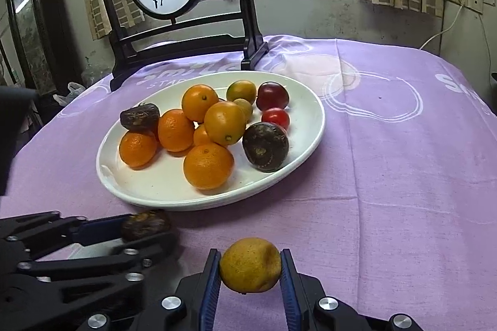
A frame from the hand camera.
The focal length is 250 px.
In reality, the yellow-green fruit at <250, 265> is 0.028 m wide.
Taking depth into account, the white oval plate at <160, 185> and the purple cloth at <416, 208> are 0.234 m apart.
